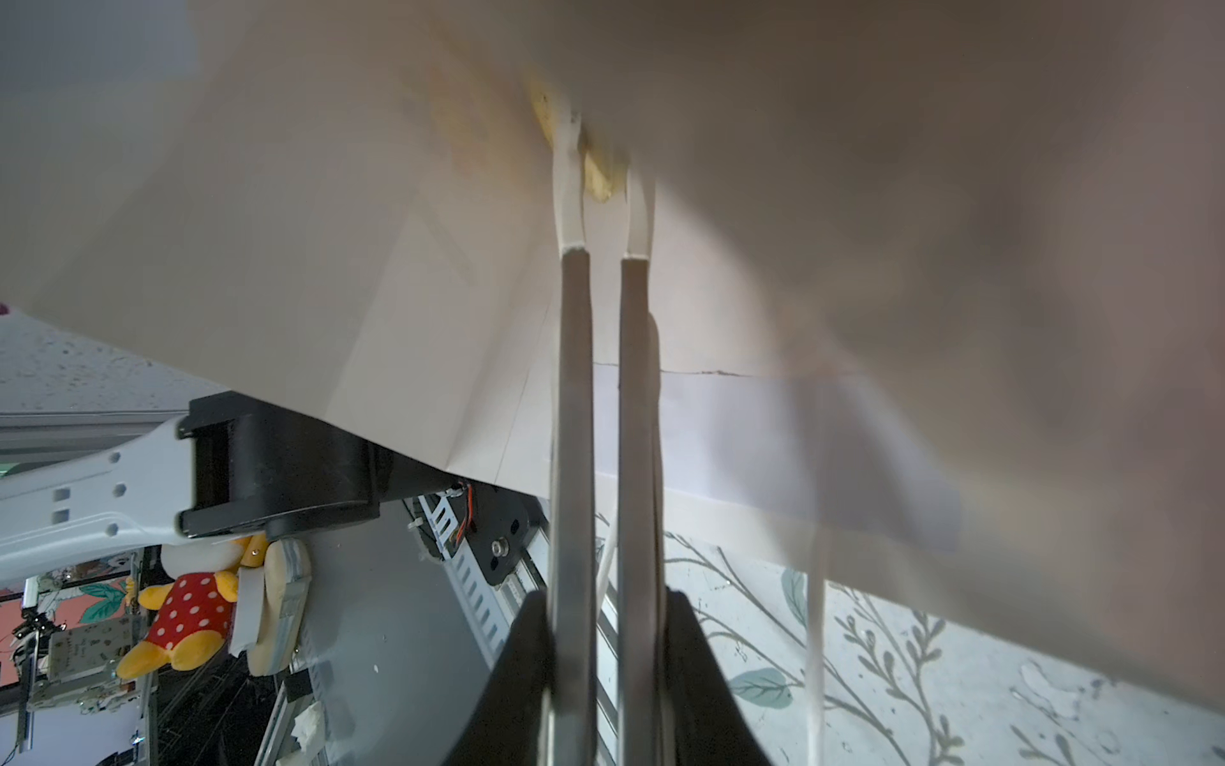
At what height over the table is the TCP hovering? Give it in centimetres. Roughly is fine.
12cm

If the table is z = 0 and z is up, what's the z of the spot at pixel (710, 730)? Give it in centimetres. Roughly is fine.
14cm

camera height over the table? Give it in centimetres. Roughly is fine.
19cm

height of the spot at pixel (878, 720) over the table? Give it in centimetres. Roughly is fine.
0cm

